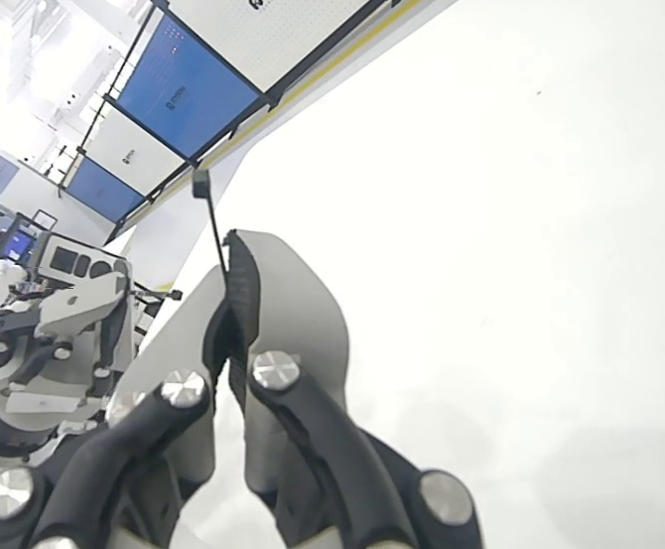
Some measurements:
the point at (474, 199)/the point at (130, 11) farther from lens	the point at (130, 11)
the point at (221, 126) → the point at (313, 227) length	3.5 m
the point at (373, 33) / the point at (292, 34) distance	0.6 m
viewer distance to the point at (373, 33)	2.5 m
